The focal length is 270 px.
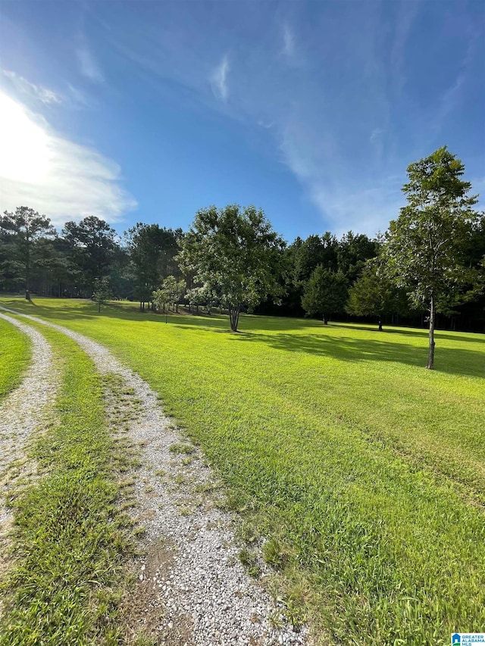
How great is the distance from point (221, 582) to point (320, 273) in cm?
3674

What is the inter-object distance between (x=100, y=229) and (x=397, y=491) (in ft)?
217

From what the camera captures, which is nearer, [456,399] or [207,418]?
[207,418]

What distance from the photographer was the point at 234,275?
18984 mm

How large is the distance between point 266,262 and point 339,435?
16908 mm

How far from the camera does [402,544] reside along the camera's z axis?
7.68 ft

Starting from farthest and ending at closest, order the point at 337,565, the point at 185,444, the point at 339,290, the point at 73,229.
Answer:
the point at 73,229
the point at 339,290
the point at 185,444
the point at 337,565

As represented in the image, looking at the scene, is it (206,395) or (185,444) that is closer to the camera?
(185,444)

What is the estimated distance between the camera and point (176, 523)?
8.41 ft

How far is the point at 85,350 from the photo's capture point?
10.5m

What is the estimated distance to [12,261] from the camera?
37.7 m

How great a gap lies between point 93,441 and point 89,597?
7.88ft

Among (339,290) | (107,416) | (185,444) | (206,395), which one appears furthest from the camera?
(339,290)

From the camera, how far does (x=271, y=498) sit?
9.58 ft

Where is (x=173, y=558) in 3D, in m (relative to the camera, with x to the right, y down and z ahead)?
(-0.57, 1.96, 2.21)

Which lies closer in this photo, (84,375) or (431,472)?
(431,472)

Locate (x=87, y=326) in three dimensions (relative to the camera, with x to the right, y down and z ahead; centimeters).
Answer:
(-1135, 22, 1950)

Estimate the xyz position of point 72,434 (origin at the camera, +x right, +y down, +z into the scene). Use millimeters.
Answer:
(-2633, 1724, 4121)

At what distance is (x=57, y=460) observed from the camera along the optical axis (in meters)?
3.45

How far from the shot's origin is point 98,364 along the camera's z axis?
8.42m

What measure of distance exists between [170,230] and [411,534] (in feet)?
159

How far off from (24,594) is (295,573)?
76.6 inches

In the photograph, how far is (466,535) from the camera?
2482 millimetres
